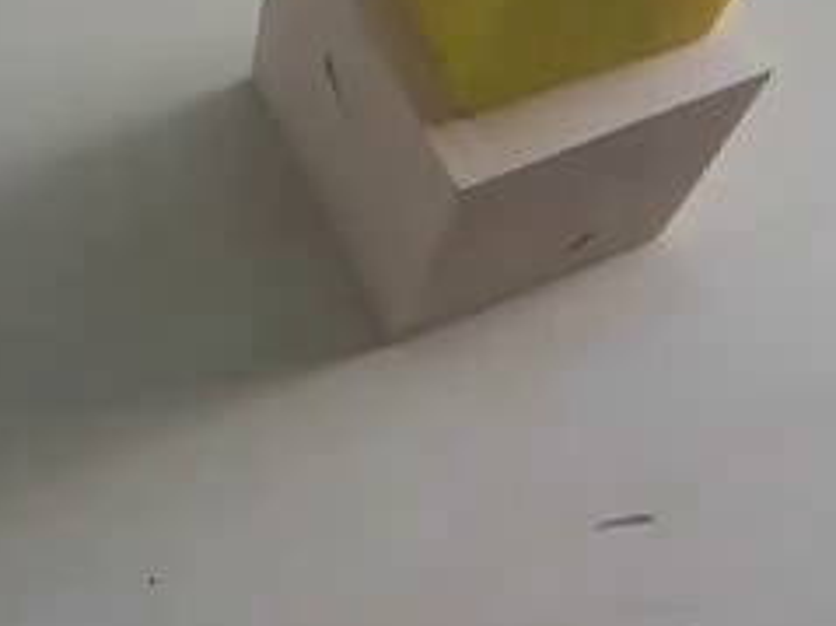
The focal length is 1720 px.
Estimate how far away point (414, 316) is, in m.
0.398
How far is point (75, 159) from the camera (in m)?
0.416
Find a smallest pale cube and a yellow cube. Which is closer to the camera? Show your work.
Smallest pale cube: at (456, 211), depth ≈ 35.0 cm
Yellow cube: at (526, 1), depth ≈ 31.1 cm
Compare the depths: 31.1 < 35.0
Closer: yellow cube
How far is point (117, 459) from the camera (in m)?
0.389
